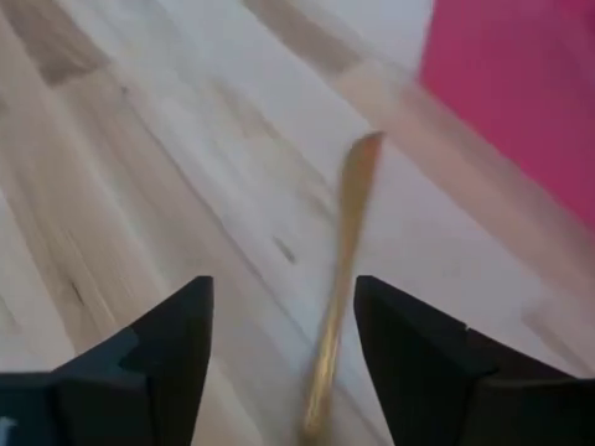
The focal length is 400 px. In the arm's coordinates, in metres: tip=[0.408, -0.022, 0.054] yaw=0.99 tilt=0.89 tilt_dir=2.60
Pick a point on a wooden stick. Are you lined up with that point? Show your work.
Wooden stick: pixel (346, 237)
Where the gripper would land if lowered straight down: (281, 344)
Error right in the picture ≈ 0.031 m
Error up in the picture ≈ 0.048 m
Picture right, in the arm's axes = (cos(yaw), sin(yaw)) = (cos(0.99), sin(0.99)) = (0.549, 0.836)
Picture up, in the arm's axes = (-sin(yaw), cos(yaw)) = (-0.836, 0.549)
Move = error right · picture right + error up · picture up = 0.031 · (0.549, 0.836) + 0.048 · (-0.836, 0.549) = (-0.023, 0.052) m
Target = tip + move = (0.408, -0.022) + (-0.023, 0.052) = (0.385, 0.030) m
Distance to move = √((-0.023)² + 0.052²) = 0.057 m
Lined up (within 0.02 m)? 0.057 ≥ 0.02, so no
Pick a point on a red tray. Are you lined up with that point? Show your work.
Red tray: pixel (541, 99)
Where the gripper would land if lowered straight down: (281, 344)
Error right in the picture ≈ 0.147 m
Error up in the picture ≈ 0.130 m
Picture right, in the arm's axes = (cos(yaw), sin(yaw)) = (cos(0.99), sin(0.99)) = (0.549, 0.836)
Picture up, in the arm's axes = (-sin(yaw), cos(yaw)) = (-0.836, 0.549)
Move = error right · picture right + error up · picture up = 0.147 · (0.549, 0.836) + 0.130 · (-0.836, 0.549) = (-0.028, 0.194) m
Target = tip + move = (0.408, -0.022) + (-0.028, 0.194) = (0.380, 0.172) m
Distance to move = √((-0.028)² + 0.194²) = 0.196 m
Lined up (within 0.02 m)? 0.196 ≥ 0.02, so no
